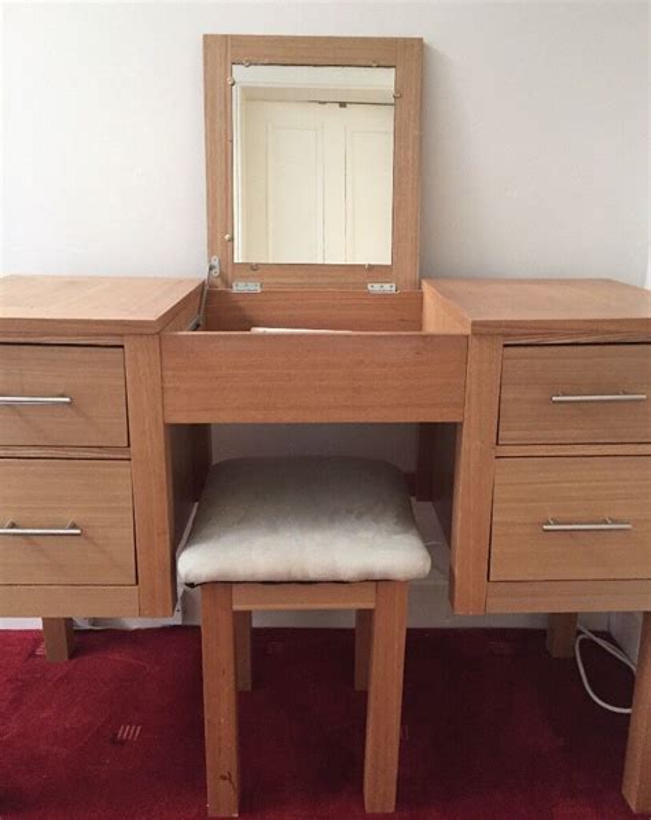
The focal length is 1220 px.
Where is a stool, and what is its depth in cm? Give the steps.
Pixel: (302, 570)
Edge pixels: (234, 815), (308, 458)
Apparent size = √((308 - 234)² + (815 - 458)²) = 365 px
True size ≈ 56.6 cm
Distance = focal length × true size / apparent size = 1220 × 56.6 / 365 = 189.2 cm
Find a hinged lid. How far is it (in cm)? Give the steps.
Pixel: (313, 161)
Edge pixels: (308, 37), (319, 287)
Apparent size = √((319 - 308)² + (287 - 37)²) = 250 px
True size ≈ 44.6 cm
Distance = focal length × true size / apparent size = 1220 × 44.6 / 250 = 217.6 cm
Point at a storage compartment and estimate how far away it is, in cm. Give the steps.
Pixel: (315, 360)
Edge pixels: (164, 363), (466, 357)
Apparent size = √((466 - 164)² + (363 - 357)²) = 302 px
True size ≈ 44.8 cm
Distance = focal length × true size / apparent size = 1220 × 44.8 / 302 = 181.0 cm
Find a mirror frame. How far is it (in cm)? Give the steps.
Pixel: (401, 155)
Edge pixels: (300, 37), (330, 287)
Apparent size = √((330 - 300)² + (287 - 37)²) = 252 px
True size ≈ 44.8 cm
Distance = focal length × true size / apparent size = 1220 × 44.8 / 252 = 216.9 cm
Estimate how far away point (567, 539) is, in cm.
186.4
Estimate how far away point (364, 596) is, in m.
1.872
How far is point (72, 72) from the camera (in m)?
2.194
